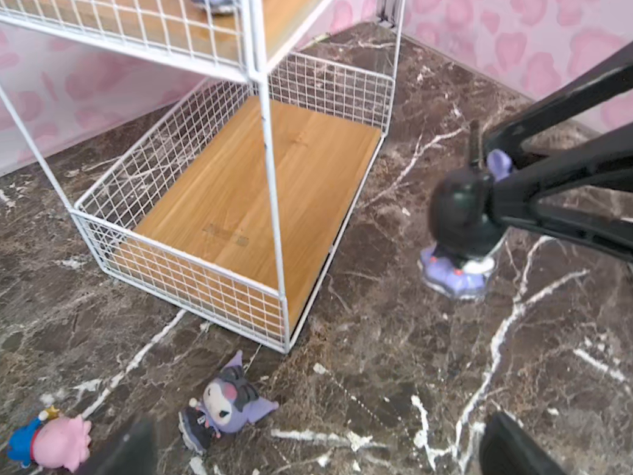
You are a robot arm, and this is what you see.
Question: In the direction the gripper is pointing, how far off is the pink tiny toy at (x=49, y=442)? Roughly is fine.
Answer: Around 12 cm.

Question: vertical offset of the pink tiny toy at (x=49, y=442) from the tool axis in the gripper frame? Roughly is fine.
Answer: Down 17 cm.

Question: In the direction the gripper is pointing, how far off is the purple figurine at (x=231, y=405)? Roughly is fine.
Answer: Around 13 cm.

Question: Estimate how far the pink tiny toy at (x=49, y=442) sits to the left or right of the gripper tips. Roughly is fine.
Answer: Left 18 cm.

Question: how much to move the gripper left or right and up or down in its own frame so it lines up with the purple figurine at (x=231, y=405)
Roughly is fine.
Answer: Left 6 cm; down 16 cm.

